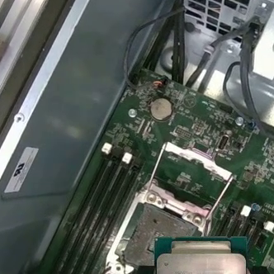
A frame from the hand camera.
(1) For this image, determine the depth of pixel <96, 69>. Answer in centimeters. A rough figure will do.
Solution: 24 centimeters
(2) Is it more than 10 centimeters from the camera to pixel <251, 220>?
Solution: yes
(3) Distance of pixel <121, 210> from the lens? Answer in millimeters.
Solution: 305 millimeters
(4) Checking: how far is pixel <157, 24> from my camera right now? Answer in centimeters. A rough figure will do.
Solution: 32 centimeters
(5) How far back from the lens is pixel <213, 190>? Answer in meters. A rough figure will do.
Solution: 0.29 meters
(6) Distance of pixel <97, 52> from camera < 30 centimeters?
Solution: yes
